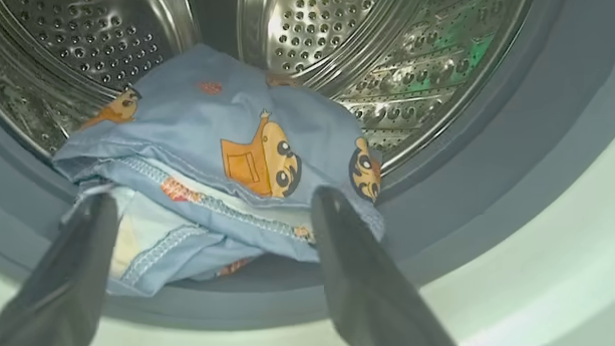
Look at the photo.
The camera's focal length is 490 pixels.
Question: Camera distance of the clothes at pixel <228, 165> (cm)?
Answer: Around 25.0 cm

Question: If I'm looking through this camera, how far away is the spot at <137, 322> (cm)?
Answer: Around 24.1 cm

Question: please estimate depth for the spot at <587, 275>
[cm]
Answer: Around 30.4 cm

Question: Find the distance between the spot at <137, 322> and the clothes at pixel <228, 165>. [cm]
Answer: Around 8.8 cm

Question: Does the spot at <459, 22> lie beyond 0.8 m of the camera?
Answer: No

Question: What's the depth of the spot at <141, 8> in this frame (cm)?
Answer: Around 49.6 cm

